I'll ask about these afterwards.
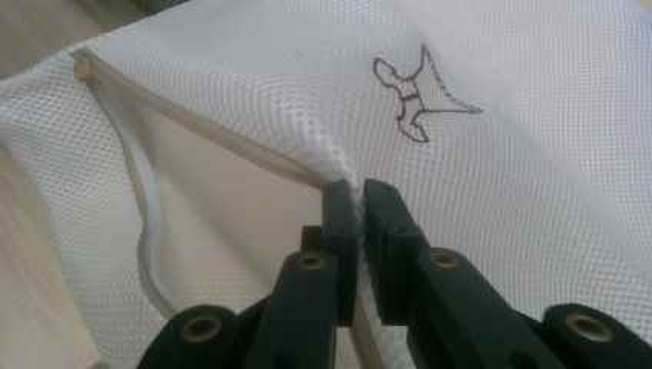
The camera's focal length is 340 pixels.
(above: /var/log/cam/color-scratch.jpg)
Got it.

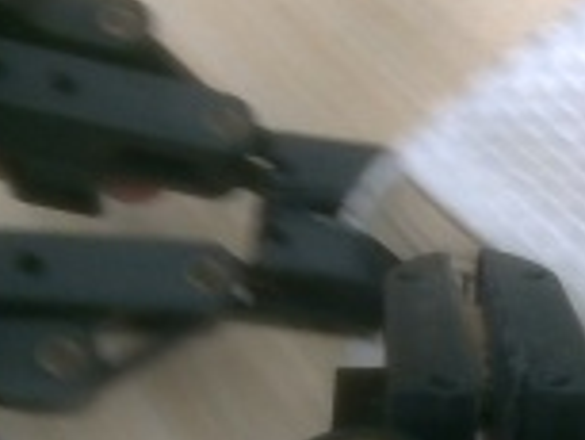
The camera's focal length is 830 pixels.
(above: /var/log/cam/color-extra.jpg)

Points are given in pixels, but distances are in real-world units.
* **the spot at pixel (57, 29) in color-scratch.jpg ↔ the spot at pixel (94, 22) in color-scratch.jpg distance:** 28 millimeters
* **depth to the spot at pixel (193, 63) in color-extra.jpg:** 224 millimeters
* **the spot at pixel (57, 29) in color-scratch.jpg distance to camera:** 265 millimeters
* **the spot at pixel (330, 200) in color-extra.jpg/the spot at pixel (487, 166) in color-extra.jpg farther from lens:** The spot at pixel (487, 166) in color-extra.jpg
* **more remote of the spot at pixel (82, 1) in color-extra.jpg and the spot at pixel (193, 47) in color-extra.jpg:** The spot at pixel (193, 47) in color-extra.jpg
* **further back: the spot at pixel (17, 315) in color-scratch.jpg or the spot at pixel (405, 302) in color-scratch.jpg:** The spot at pixel (17, 315) in color-scratch.jpg
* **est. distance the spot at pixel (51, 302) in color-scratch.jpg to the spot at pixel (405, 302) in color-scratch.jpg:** 223 millimeters
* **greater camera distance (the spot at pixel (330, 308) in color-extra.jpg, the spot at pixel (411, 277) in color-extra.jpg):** The spot at pixel (330, 308) in color-extra.jpg
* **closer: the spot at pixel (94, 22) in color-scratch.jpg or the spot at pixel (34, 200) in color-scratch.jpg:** The spot at pixel (34, 200) in color-scratch.jpg
